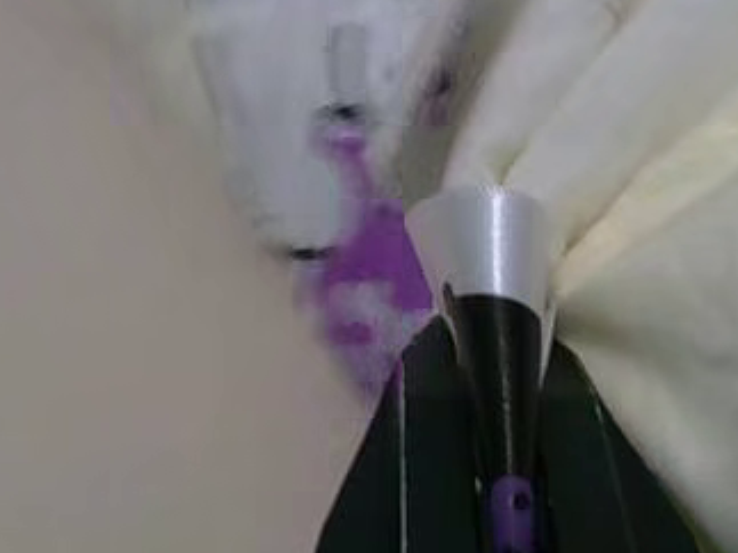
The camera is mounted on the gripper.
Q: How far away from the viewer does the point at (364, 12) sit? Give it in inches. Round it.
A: 6
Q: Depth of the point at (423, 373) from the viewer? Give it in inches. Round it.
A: 4
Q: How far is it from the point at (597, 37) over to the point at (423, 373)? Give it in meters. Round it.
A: 0.05
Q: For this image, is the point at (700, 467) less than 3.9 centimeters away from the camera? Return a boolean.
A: False
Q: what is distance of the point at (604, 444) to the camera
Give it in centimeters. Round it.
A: 8
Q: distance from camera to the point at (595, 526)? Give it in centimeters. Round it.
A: 7
